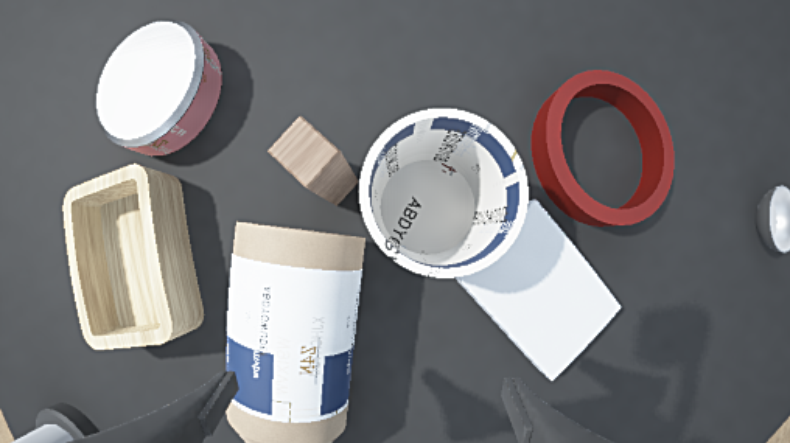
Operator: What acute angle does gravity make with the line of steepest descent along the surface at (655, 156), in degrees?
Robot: 1
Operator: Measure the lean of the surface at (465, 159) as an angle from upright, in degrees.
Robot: 2
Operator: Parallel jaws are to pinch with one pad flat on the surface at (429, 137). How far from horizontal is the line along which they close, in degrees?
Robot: 1
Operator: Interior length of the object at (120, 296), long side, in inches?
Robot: 3.3
